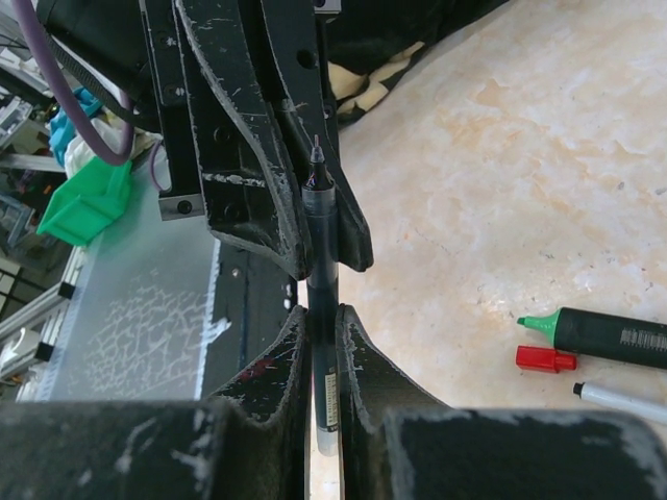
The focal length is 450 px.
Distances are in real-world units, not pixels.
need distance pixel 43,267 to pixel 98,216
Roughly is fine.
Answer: 353 centimetres
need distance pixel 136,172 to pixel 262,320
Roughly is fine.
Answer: 61 centimetres
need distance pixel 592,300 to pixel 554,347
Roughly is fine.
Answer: 4 centimetres
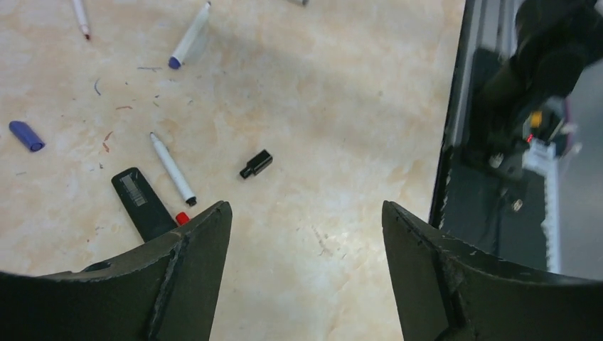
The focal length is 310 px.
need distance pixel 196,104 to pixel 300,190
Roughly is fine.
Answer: 14 centimetres
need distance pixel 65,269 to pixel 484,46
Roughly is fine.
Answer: 55 centimetres
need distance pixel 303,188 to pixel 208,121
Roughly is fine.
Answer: 12 centimetres
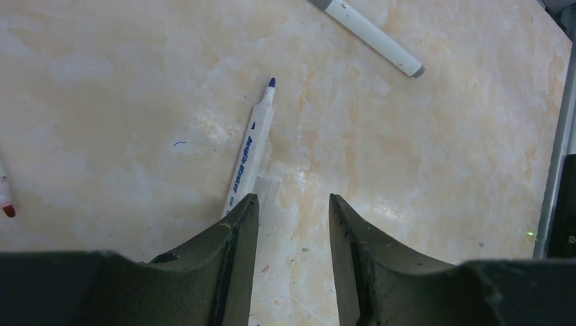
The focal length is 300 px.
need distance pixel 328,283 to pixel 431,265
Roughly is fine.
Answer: 14 centimetres
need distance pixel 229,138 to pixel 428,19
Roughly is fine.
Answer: 20 centimetres
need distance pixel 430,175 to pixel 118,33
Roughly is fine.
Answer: 24 centimetres
